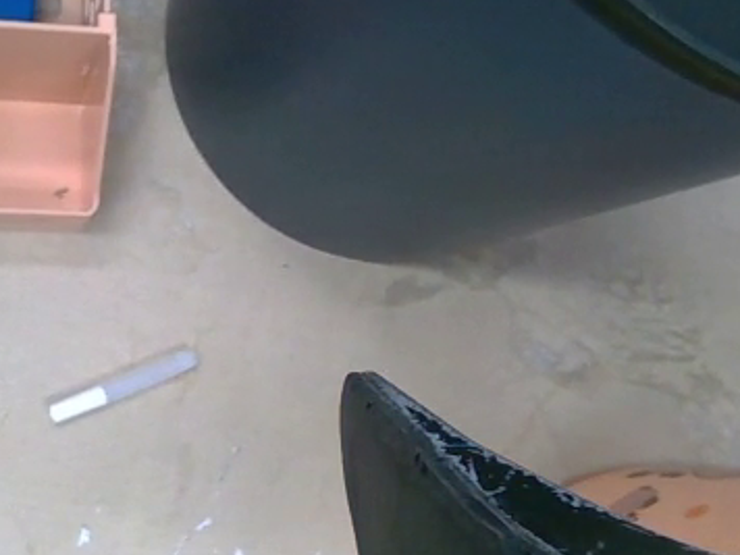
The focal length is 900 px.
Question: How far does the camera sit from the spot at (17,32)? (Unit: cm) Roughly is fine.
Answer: The depth is 31 centimeters.

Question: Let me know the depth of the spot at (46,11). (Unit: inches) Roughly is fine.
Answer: Estimated at 16 inches.

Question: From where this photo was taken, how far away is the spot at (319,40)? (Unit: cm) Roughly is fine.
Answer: 29 centimeters from the camera.

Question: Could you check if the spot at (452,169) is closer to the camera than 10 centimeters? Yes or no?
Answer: No

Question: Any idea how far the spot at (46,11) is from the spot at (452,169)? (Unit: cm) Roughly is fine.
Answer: Around 22 centimeters, point to point.

